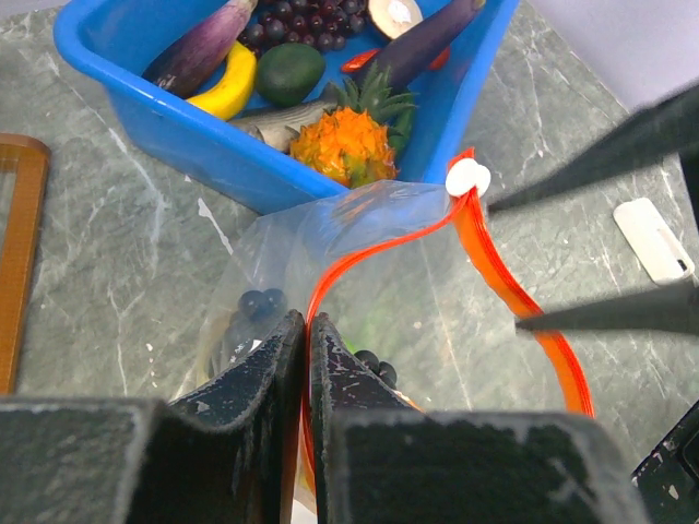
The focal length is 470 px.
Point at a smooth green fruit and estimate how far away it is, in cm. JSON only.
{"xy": [291, 66], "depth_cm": 46.7}
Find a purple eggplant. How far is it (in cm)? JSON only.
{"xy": [187, 62], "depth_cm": 43.7}
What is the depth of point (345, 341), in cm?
42.4
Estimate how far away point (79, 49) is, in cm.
32.9
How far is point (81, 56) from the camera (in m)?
0.328
